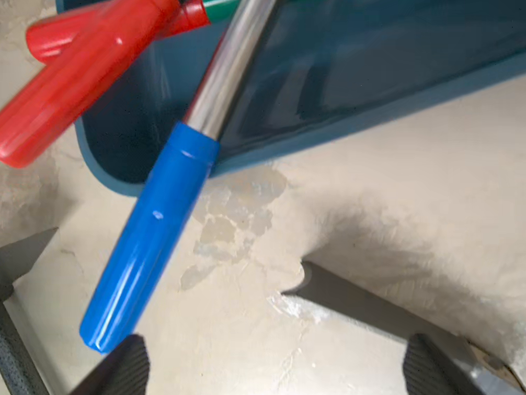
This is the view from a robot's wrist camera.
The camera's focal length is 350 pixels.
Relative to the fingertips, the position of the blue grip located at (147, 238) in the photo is higher.
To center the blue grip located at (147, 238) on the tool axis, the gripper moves 6.3 cm left and 2.1 cm down.
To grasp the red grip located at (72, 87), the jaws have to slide left.
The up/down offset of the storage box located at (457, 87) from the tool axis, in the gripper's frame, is 4.6 cm up.
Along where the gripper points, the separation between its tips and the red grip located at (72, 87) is 10.4 cm.
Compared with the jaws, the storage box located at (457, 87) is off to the right.
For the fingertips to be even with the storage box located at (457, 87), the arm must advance 8.6 cm.
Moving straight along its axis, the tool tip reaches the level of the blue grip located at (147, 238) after 7.3 cm.
